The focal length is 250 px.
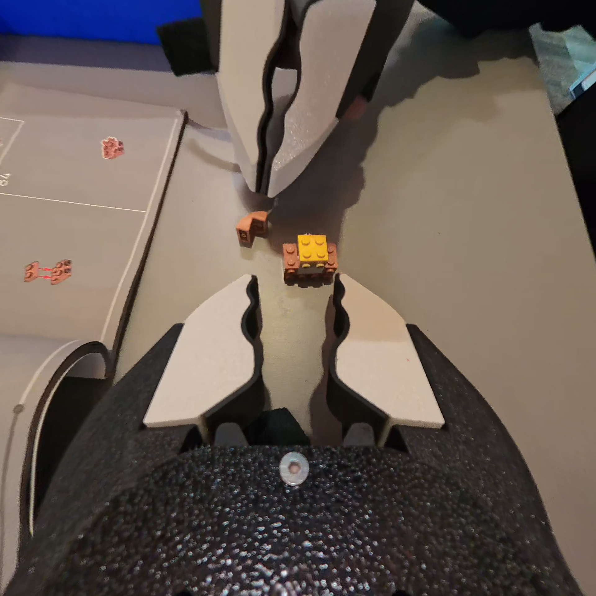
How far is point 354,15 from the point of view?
0.344ft

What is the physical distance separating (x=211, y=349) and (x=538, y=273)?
22.9 cm

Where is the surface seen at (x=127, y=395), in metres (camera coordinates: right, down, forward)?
(-0.045, 0.026, 0.067)

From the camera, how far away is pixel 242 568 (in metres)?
0.038

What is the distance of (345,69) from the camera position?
0.114 m

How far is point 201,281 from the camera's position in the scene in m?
0.155

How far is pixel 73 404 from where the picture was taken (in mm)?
128

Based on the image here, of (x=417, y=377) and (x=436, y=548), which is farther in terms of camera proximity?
(x=417, y=377)

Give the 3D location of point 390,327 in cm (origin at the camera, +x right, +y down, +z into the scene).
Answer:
(3.3, 1.1, 9.0)

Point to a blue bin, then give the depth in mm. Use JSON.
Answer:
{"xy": [80, 19], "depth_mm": 194}

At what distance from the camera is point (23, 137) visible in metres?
0.171

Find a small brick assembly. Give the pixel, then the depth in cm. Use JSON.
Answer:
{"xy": [310, 259], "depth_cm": 13.8}

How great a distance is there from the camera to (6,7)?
0.184 metres

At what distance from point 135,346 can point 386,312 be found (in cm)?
13.4

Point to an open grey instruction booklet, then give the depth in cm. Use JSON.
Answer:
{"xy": [80, 193], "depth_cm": 16.2}

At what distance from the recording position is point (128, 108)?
18.7cm

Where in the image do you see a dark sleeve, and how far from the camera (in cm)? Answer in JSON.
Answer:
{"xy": [483, 16], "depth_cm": 23.4}

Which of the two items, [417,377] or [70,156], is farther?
[70,156]

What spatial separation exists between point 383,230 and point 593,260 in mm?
164

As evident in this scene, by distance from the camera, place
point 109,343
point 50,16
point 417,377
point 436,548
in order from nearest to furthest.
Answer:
point 436,548, point 417,377, point 109,343, point 50,16

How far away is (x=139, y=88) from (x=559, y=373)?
1.193ft
